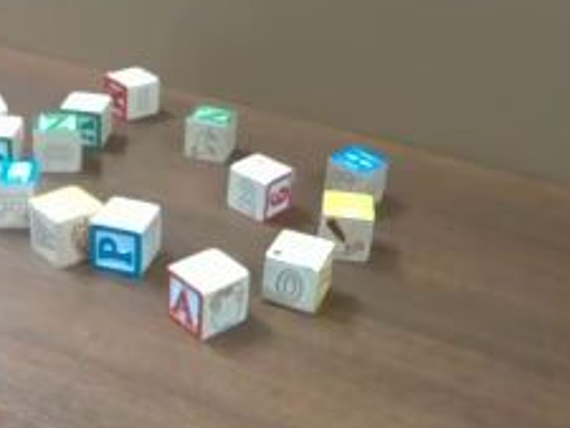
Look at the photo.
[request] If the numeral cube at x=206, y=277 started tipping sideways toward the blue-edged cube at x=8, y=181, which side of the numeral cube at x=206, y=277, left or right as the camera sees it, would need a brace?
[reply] left
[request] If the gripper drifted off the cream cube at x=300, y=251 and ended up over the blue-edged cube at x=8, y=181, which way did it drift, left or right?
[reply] left
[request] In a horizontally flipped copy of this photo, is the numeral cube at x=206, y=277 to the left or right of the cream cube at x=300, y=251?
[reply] right
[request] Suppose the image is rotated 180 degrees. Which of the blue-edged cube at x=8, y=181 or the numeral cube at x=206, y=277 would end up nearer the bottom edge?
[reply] the blue-edged cube
